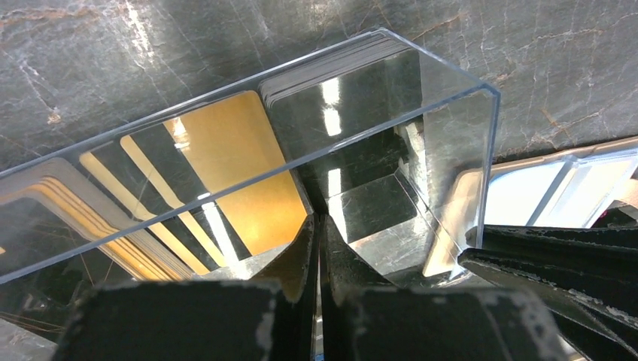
[request] Does the gap between the lens and pixel (619, 23) exceed 7 centimetres?
[reply] Yes.
[request] How far into the scene is pixel (95, 117), counting from the camera? Roughly is fine. Don't use digits.
[reply] Twelve centimetres.
[request] Range to pixel (531, 48)? Roughly is fine. Don't use digits.
[reply] Fifteen centimetres.
[request] I'd like to know which is nearer the camera: pixel (461, 168) or pixel (551, 27).
[reply] Pixel (551, 27).
[request] depth check: pixel (15, 113) vs pixel (615, 132), which is farther
[reply] Pixel (615, 132).
[request] how far between pixel (619, 23) and pixel (551, 27)
Roughly is fine. Don't use digits.
[reply] Four centimetres.
[request] What's the length of the vector from pixel (461, 168) to pixel (615, 132)? Roughly is fine. Don't use digits.
[reply] Twelve centimetres.
